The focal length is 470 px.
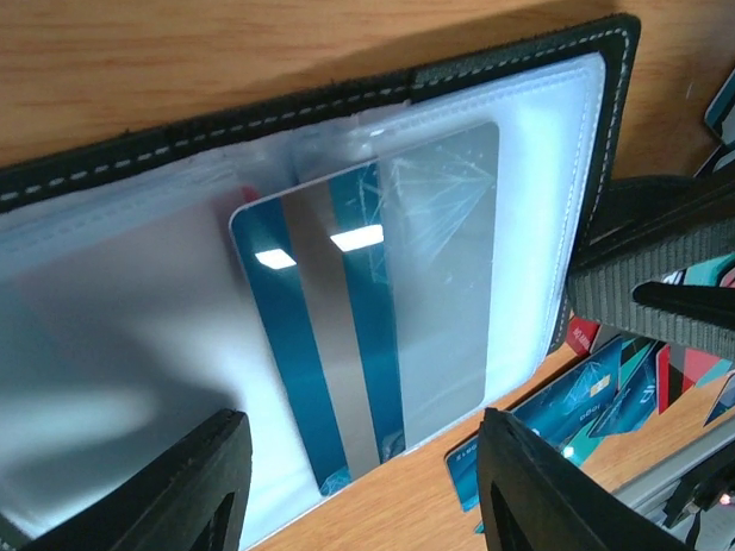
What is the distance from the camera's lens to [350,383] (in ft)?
0.35

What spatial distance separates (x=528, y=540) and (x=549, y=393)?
11.2 centimetres

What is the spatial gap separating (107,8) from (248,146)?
25 millimetres

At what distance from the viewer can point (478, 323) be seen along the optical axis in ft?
0.40

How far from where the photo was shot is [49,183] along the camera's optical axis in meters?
0.06

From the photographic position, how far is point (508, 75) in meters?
0.09

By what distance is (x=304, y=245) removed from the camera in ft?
0.27

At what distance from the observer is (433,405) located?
0.13m

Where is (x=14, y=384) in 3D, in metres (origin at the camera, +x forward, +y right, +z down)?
(0.071, -0.055, 0.017)

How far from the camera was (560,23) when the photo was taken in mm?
98

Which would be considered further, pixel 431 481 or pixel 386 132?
pixel 431 481

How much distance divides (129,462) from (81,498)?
0.035 ft

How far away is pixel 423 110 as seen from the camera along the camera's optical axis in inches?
3.29

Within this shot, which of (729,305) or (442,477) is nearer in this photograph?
(729,305)

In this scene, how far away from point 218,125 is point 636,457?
32.1cm

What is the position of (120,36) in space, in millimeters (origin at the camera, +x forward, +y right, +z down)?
(63, -34, -33)

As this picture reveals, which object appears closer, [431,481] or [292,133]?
[292,133]

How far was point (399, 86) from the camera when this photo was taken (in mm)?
82

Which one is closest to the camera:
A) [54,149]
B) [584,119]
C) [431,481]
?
[54,149]

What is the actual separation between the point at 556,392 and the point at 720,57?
0.398ft

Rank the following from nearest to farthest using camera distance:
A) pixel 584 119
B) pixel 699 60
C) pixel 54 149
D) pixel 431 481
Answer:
pixel 54 149
pixel 584 119
pixel 699 60
pixel 431 481

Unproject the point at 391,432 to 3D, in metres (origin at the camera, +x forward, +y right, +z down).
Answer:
(0.127, 0.006, 0.043)

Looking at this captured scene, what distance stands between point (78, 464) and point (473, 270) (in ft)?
0.29
